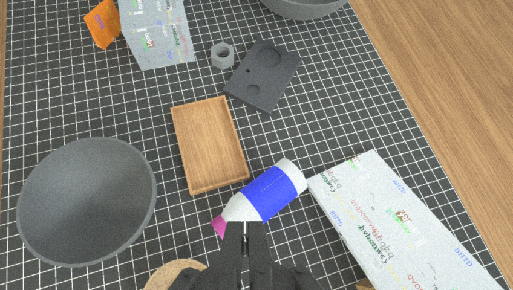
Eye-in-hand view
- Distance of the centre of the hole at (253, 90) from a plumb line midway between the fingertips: 0.196 m
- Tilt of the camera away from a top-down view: 22 deg
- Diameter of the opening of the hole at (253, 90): 0.018 m
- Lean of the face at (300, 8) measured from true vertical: 13 deg
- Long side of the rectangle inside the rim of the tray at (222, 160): 0.112 m
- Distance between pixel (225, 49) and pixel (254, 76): 0.061 m
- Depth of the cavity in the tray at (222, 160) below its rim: 0.008 m
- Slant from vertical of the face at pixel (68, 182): 38 deg
